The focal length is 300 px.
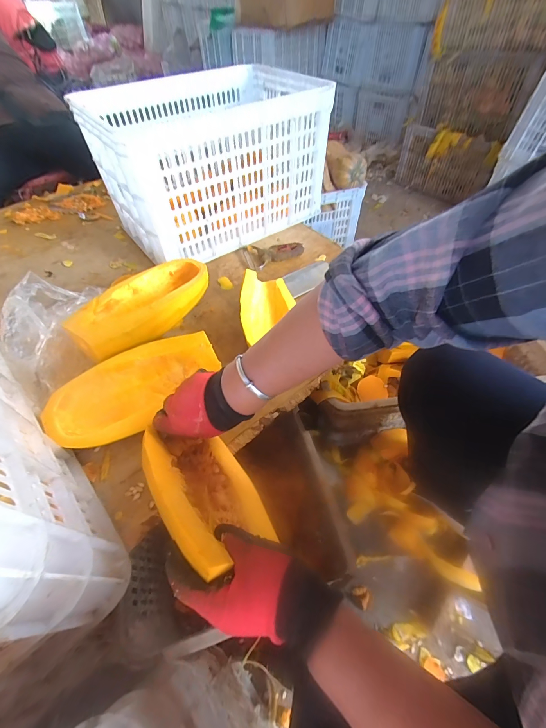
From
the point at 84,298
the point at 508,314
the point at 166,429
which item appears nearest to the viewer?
the point at 508,314

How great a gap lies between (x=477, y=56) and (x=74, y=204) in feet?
5.73

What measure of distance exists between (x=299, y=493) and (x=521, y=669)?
48.6cm

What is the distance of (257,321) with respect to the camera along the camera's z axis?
0.59 m

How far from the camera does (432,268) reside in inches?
8.31

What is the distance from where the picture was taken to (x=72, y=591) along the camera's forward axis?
0.28m

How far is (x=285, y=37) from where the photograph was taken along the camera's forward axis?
1852 millimetres

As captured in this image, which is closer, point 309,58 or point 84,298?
point 84,298

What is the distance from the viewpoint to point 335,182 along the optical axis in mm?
1160

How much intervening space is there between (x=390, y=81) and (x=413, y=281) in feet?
8.10

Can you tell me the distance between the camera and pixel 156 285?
2.089ft

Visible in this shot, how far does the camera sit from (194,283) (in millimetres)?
586

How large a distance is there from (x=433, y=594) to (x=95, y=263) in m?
1.11

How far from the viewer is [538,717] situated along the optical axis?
0.16m

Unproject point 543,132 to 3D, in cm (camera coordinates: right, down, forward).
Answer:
(105.0, -89.9, 117.3)

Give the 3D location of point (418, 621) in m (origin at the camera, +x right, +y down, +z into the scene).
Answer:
(0.297, 0.528, 0.618)

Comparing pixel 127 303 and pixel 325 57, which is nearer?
pixel 127 303

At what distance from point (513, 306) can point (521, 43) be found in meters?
1.79

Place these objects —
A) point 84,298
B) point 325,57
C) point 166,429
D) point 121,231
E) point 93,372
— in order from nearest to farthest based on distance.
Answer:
point 166,429 → point 93,372 → point 84,298 → point 121,231 → point 325,57

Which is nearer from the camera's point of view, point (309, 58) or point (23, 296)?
point (23, 296)

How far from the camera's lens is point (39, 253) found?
0.82 meters

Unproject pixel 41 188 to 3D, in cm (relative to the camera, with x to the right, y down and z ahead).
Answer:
(-91.8, -69.8, 120.0)

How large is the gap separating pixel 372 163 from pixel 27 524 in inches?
96.41
